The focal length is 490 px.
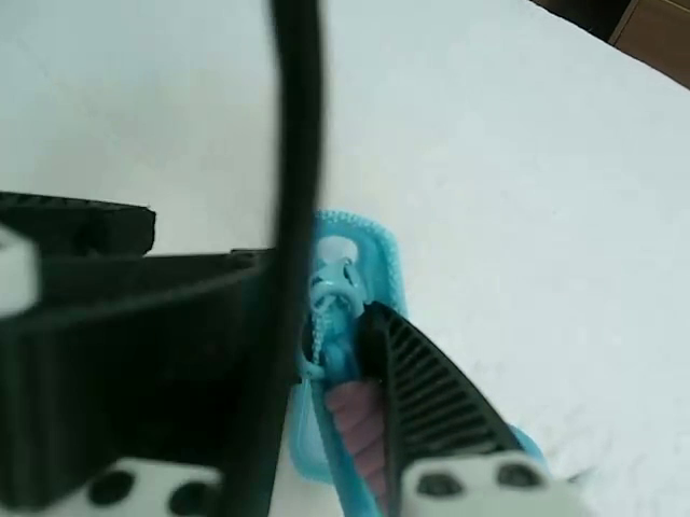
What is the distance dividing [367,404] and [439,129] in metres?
0.213

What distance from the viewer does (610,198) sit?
282 mm

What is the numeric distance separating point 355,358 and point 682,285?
233 millimetres

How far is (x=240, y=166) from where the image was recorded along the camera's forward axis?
300mm

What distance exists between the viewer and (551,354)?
271 millimetres

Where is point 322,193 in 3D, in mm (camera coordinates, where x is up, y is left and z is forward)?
(35, 10, 294)

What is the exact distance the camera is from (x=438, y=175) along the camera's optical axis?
29.1 centimetres

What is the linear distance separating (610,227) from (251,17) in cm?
25.4

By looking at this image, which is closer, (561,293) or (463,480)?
(463,480)

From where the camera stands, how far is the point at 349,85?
0.304 metres

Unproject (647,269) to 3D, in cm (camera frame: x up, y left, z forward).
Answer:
(-1.1, -17.2, 27.4)

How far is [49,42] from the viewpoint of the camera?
0.323m

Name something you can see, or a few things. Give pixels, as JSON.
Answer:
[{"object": "black cable", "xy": [299, 141]}]

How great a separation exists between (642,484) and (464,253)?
152 mm

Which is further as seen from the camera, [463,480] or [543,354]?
[543,354]

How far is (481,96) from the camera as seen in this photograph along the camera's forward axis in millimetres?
297

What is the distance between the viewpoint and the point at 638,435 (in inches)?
10.27
